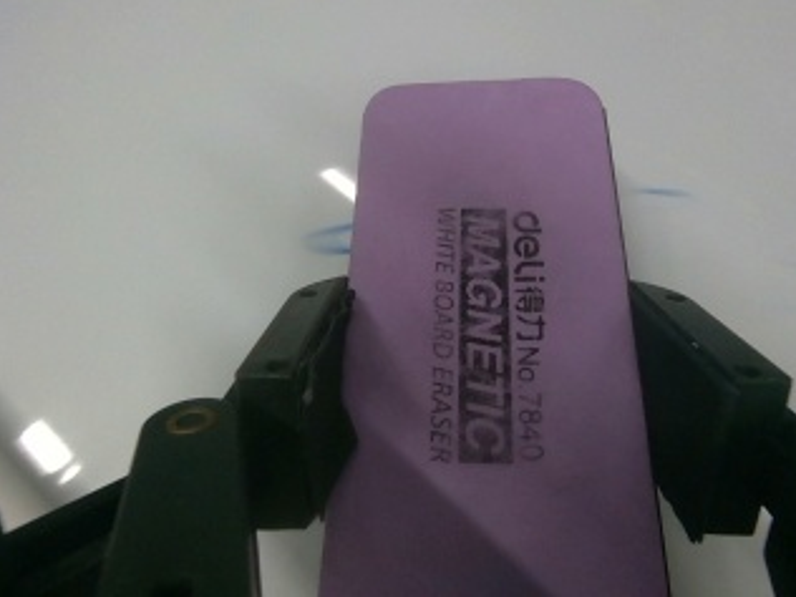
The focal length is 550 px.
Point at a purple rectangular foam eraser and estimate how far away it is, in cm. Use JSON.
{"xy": [494, 502], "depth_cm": 7.5}
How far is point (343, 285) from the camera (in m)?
0.089
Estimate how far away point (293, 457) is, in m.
0.069
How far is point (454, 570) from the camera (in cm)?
7.3
